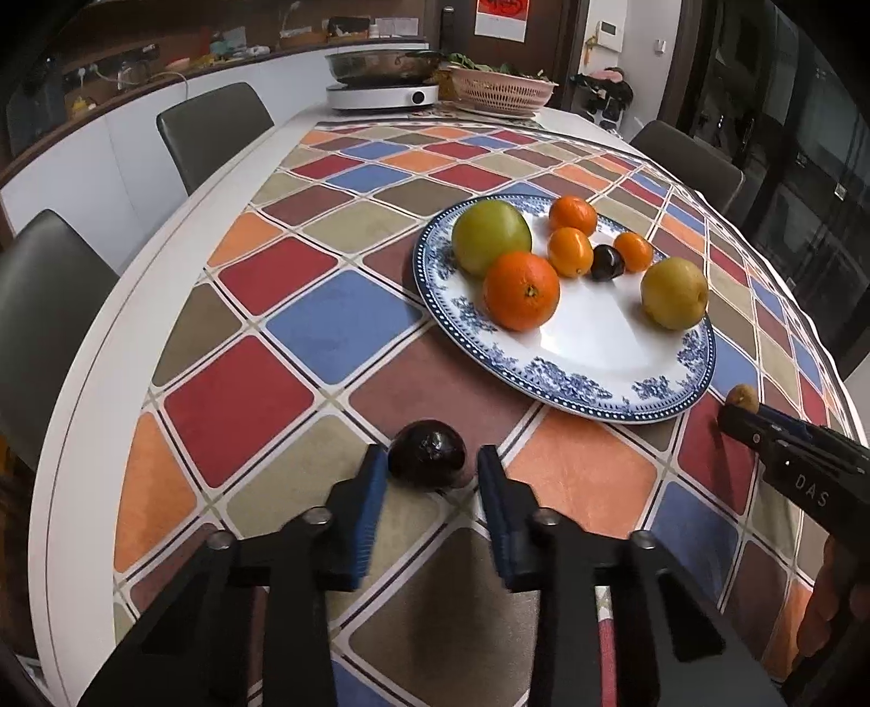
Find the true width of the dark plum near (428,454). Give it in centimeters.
3 cm wide.
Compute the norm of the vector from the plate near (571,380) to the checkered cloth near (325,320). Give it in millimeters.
132 mm or so.
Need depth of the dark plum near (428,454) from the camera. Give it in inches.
The dark plum near (428,454) sits about 4 in away.
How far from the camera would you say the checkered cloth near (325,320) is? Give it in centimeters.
18 cm, roughly.
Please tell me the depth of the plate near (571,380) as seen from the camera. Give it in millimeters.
About 149 mm from the camera.
